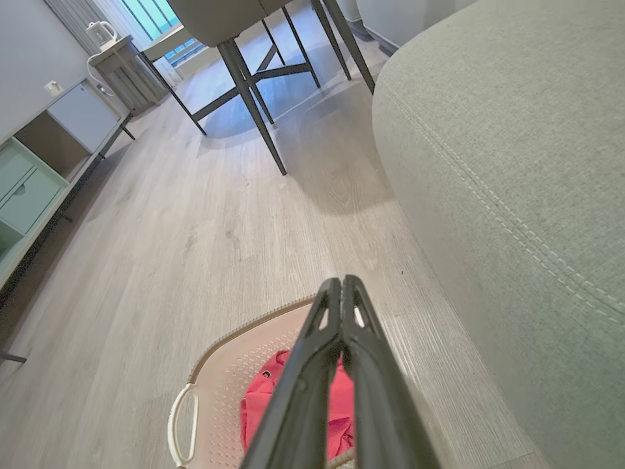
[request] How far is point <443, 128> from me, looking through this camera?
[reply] 29.6 centimetres from the camera.
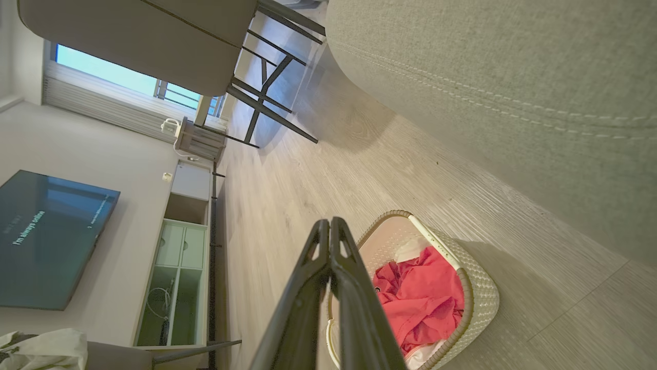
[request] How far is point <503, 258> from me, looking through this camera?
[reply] 40.7 centimetres from the camera.
